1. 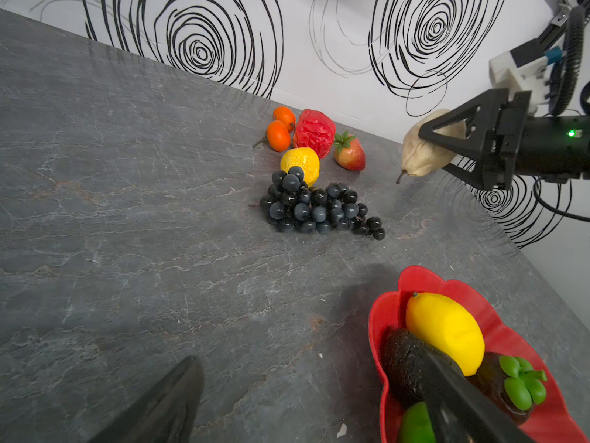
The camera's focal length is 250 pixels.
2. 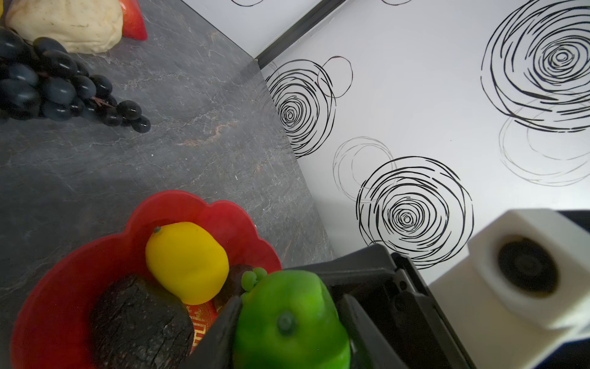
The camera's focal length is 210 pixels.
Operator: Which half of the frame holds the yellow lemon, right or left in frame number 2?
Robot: Left.
